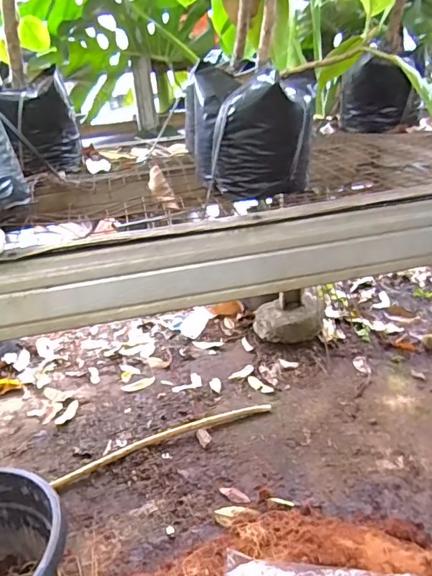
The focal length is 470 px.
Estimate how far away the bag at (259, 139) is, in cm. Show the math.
Edges: (261, 68), (261, 199)
Physical span: about 17.4 cm
Apparent span = 199 - 68 = 131 px
Distance from the camera = focal length * physical span / apparent span = 470 * 17.4 / 131 = 62.4 cm
